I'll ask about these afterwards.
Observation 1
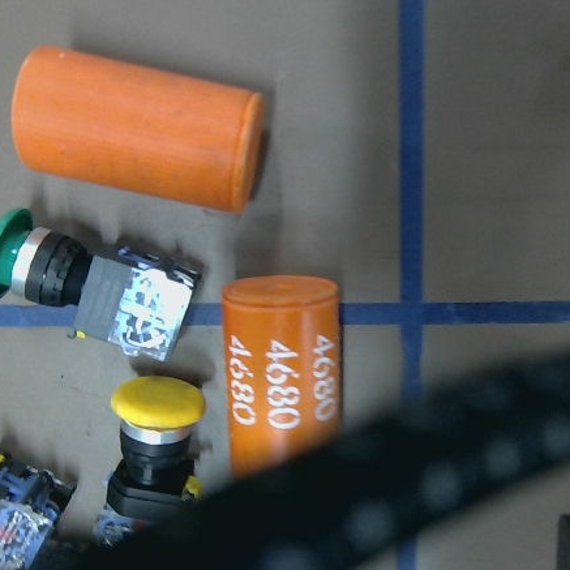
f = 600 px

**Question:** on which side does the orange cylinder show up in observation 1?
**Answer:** left

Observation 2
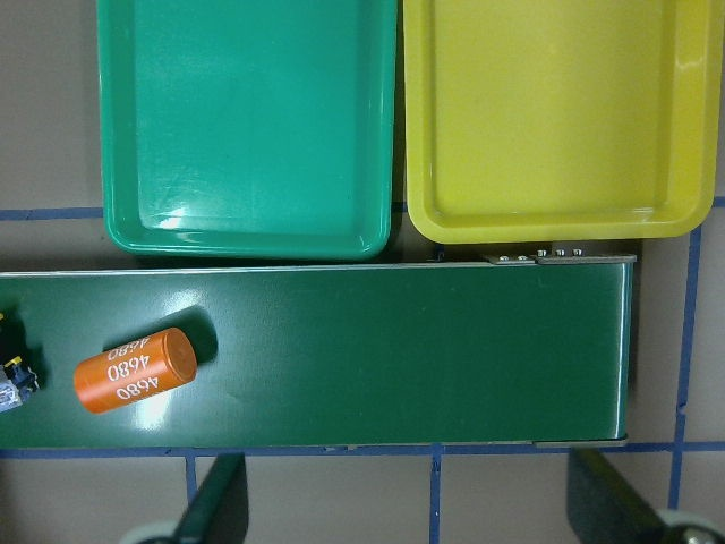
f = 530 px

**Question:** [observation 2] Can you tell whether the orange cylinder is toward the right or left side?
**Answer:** left

